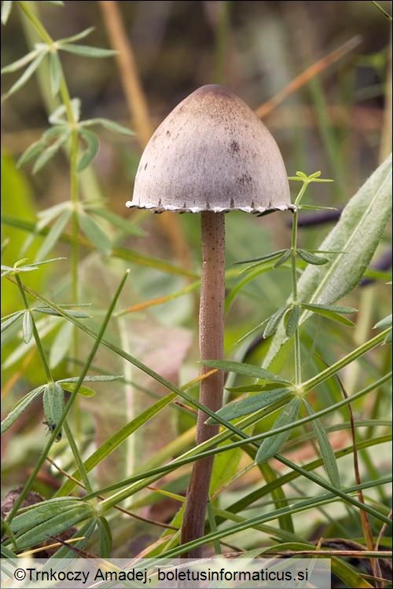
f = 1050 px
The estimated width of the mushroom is 3.1cm.
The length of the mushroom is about 8.8cm.
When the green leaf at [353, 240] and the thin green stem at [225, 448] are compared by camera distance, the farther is the green leaf.
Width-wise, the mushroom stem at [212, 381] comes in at 0.4cm.
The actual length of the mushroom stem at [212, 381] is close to 6.8cm.
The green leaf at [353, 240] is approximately 1.0cm in width.
